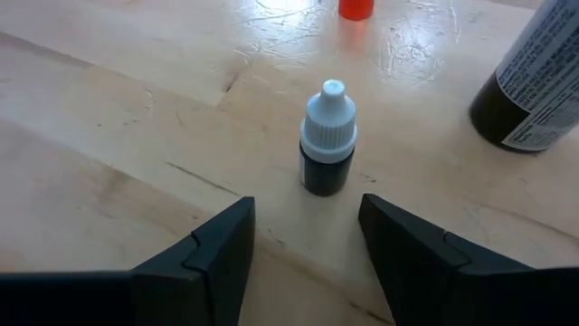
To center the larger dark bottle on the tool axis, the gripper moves 0.068 m to the right and 0.047 m up.
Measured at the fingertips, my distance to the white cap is 0.040 m.
